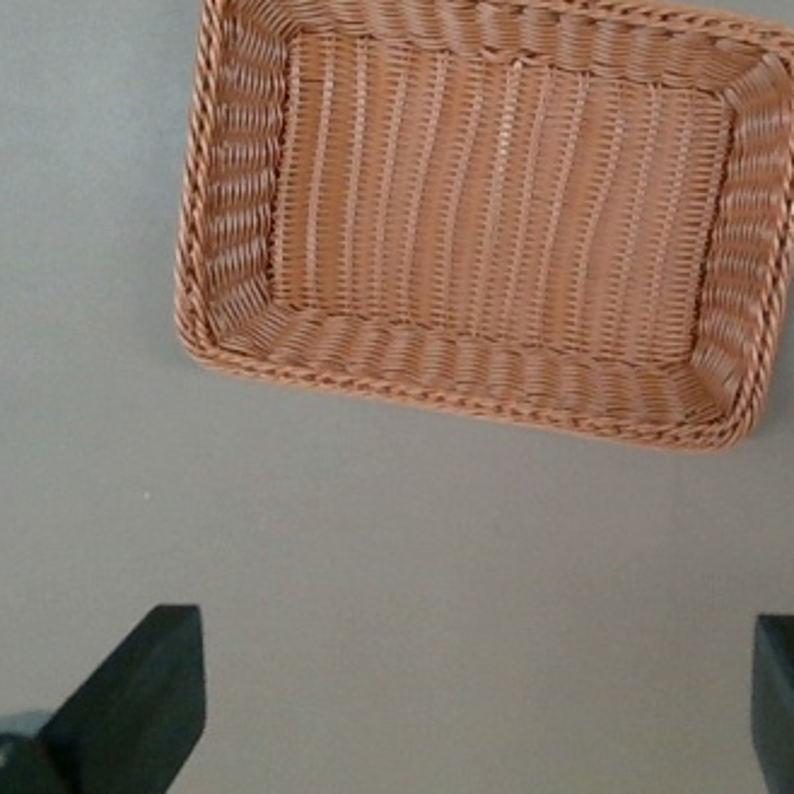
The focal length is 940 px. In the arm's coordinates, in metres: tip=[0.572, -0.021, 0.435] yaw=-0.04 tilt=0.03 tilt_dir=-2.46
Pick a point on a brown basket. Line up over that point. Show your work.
Brown basket: pixel (486, 194)
Where the gripper would land: (538, 336)
Offset right in the picture ≈ -0.031 m
Offset up in the picture ≈ 0.090 m
Picture right, in the arm's axes = (cos(yaw), sin(yaw)) = (cos(-0.04), sin(-0.04)) = (0.999, -0.040)
Picture up, in the arm's axes = (-sin(yaw), cos(yaw)) = (0.040, 0.999)
Move = offset right · picture right + offset up · picture up = -0.031 · (0.999, -0.040) + 0.090 · (0.040, 0.999) = (-0.027, 0.091) m
New position = tip + move = (0.572, -0.021) + (-0.027, 0.091) = (0.545, 0.070) m
Length of the move = √((-0.027)² + 0.091²) = 0.095 m
Already lined up (within 0.02 m)? 0.095 ≥ 0.02, so no
